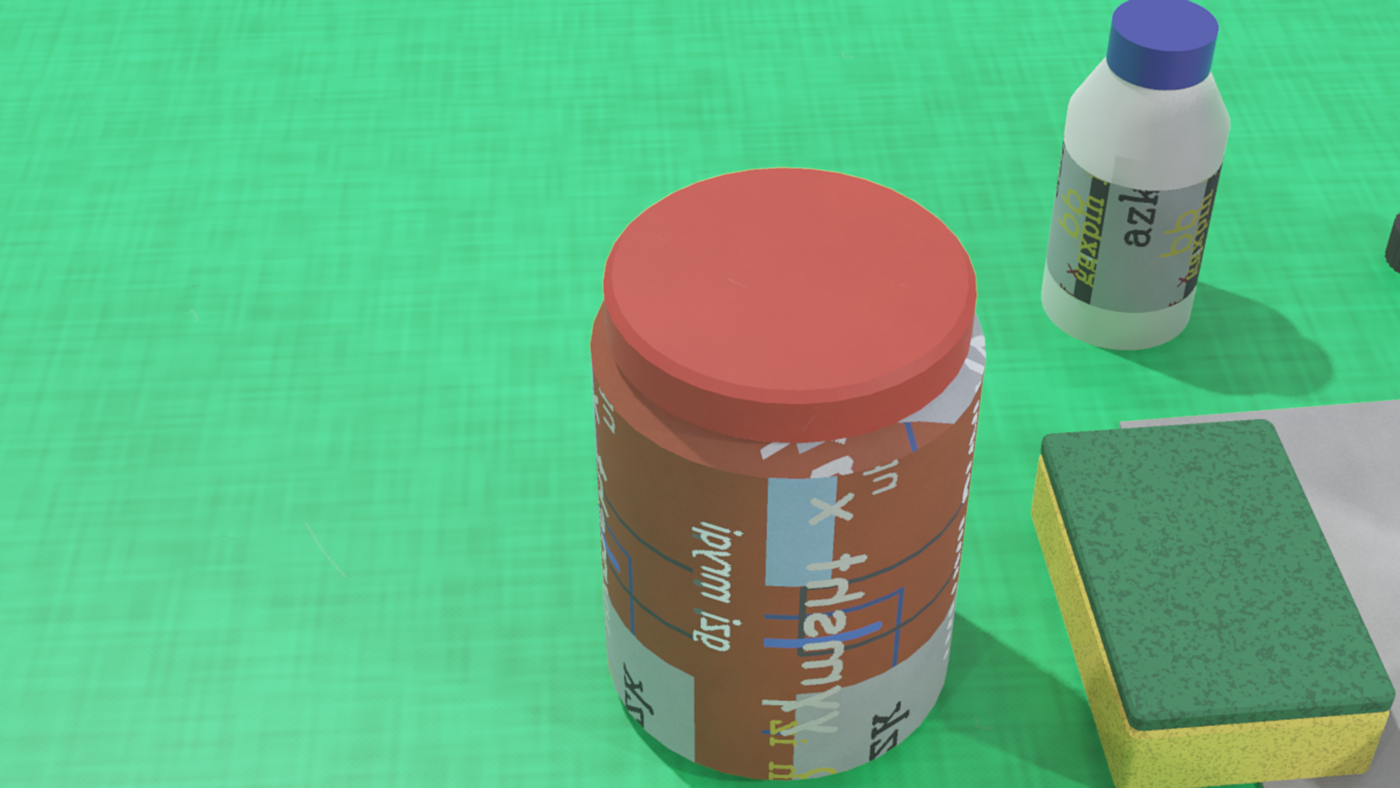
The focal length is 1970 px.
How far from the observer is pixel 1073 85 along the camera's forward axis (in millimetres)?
720

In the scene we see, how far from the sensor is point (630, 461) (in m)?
0.43

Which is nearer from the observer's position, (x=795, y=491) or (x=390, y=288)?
(x=795, y=491)

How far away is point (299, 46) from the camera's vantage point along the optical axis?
742 millimetres

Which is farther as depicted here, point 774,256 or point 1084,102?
point 1084,102

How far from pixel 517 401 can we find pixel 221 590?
0.352ft

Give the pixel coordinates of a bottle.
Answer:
[1137,180]

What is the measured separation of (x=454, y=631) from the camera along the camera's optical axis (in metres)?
0.53

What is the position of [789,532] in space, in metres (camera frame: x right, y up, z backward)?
(0.019, -0.030, -0.424)

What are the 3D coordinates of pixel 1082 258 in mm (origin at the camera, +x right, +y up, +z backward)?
(116, 41, -595)

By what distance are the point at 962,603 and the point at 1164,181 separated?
13.8 centimetres

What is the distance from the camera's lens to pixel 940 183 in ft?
2.22

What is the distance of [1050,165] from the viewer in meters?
0.68

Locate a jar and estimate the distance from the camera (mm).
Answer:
(783, 466), 413 mm

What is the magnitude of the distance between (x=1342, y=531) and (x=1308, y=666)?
0.09 meters

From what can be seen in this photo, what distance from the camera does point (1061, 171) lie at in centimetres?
59.2

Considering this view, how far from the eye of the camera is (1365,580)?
1.759 ft

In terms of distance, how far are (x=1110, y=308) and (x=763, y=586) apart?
0.690ft

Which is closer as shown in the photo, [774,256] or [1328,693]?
[774,256]
